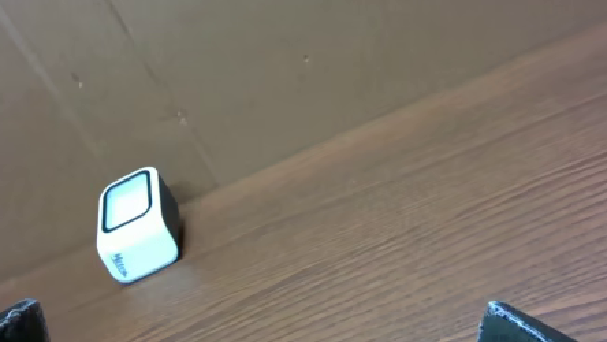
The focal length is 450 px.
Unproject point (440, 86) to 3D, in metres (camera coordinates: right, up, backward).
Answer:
(0.187, 0.116, -0.629)

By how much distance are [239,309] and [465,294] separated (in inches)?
7.77

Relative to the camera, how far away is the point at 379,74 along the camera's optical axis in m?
0.616

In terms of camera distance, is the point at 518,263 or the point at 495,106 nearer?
the point at 518,263

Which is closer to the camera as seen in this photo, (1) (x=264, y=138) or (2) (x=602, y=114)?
(2) (x=602, y=114)

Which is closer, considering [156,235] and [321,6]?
[156,235]

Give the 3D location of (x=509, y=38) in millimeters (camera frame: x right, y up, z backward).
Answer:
(269, 174, -606)

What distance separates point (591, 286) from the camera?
0.295m

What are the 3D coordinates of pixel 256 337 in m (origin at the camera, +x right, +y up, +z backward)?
(-0.040, -0.139, -0.373)

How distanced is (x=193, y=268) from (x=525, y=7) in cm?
52.8

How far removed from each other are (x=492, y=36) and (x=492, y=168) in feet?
0.827

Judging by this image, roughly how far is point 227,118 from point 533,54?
417mm

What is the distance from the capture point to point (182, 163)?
65.8 cm

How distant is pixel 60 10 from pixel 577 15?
2.207ft

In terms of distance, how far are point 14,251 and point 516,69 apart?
820 millimetres

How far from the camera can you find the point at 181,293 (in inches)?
18.60

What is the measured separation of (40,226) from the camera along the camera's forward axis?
0.694 meters

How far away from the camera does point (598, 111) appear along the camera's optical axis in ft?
1.465

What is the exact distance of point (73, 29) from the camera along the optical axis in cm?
56.2

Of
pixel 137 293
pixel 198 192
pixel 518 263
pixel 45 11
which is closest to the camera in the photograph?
pixel 518 263

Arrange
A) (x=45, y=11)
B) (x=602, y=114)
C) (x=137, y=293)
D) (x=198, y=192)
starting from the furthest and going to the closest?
(x=198, y=192) > (x=45, y=11) > (x=137, y=293) > (x=602, y=114)

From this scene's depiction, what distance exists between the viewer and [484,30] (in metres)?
0.599

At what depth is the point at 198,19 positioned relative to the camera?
0.568 metres
